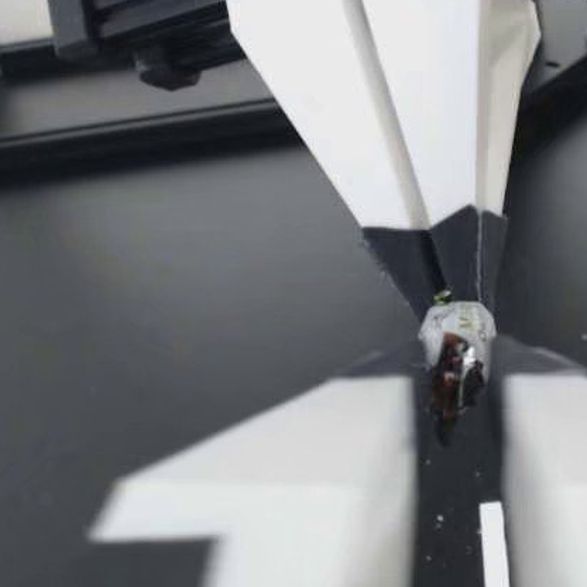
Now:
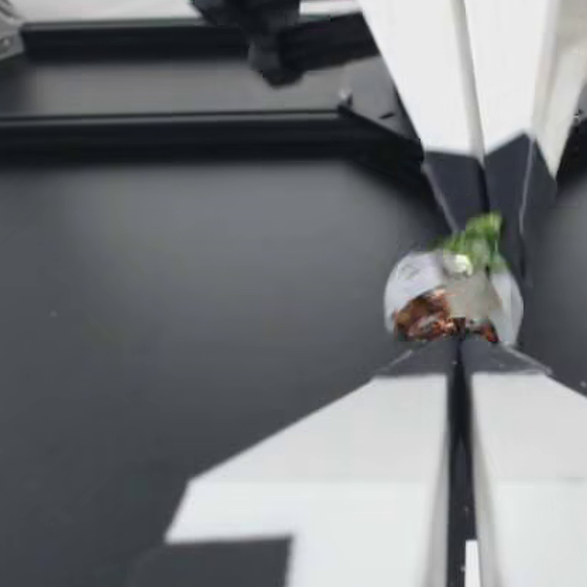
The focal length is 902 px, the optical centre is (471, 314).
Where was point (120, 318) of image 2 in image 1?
[116, 325]
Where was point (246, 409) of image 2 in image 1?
[247, 401]
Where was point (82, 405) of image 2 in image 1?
[85, 416]
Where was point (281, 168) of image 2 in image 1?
[264, 158]
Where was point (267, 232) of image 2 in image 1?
[254, 223]
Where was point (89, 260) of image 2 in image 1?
[81, 272]
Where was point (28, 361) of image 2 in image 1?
[29, 379]
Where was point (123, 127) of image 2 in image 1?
[103, 136]
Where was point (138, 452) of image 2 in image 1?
[144, 455]
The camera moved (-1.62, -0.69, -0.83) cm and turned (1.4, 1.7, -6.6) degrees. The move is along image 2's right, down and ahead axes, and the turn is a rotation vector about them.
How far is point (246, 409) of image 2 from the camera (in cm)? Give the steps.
In image 1: (247, 401)
Lens distortion: small
With the camera's turn undone = (247, 401) rotated by (-1.4, -1.7, 6.6) degrees = (208, 396)
Parallax in x = 208 - 246 = -38 px
Pixels from centre = 208 - 471 = -263 px
Depth = (focal length × move right - pixels from centre × move ahead) / parallax = (902 × (-1.62) - (-263) × (-0.83)) / (-38) = (-1461.24 - 218.29) / (-38) = -1679.53 / (-38) = 44.2 cm
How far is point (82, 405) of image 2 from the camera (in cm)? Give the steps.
In image 1: (85, 416)
Lens distortion: small
With the camera's turn undone = (85, 416) rotated by (-1.4, -1.7, 6.6) degrees = (41, 392)
Parallax in x = 41 - 82 = -41 px
Pixels from centre = 41 - 471 = -430 px
Depth = (focal length × move right - pixels from centre × move ahead) / parallax = (902 × (-1.62) - (-430) × (-0.83)) / (-41) = (-1461.24 - 356.9) / (-41) = -1818.14 / (-41) = 44.3 cm
